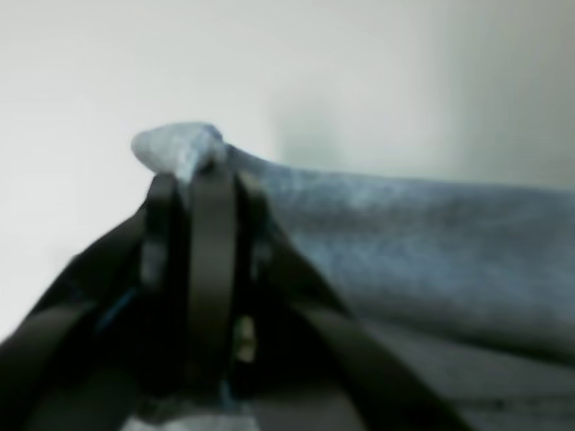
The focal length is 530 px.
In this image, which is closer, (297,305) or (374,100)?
(297,305)

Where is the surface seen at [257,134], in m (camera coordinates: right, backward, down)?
(-0.013, -0.212, -0.032)

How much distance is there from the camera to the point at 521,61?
22.8 centimetres

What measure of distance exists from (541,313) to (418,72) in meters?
0.10

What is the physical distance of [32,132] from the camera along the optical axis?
0.20 m

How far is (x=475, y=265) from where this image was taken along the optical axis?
19.1cm

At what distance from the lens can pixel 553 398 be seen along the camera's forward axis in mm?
186

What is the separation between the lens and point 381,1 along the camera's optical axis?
22.6 centimetres

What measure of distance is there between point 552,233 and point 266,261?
13.9cm

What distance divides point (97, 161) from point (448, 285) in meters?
0.14

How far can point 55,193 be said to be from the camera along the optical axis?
0.20 meters

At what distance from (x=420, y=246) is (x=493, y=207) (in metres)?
0.03

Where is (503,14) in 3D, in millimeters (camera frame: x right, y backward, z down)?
(84, -230, -80)

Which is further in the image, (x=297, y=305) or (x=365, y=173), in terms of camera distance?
(x=365, y=173)

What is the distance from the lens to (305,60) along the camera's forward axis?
0.717 ft

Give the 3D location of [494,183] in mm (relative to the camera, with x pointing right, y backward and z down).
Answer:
(78, -220, -12)

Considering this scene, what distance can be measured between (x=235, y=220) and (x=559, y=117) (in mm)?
176

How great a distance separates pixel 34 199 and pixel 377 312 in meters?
0.14

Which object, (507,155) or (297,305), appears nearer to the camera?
(297,305)

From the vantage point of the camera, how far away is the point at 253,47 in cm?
21.7

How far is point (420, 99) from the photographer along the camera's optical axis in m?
0.22
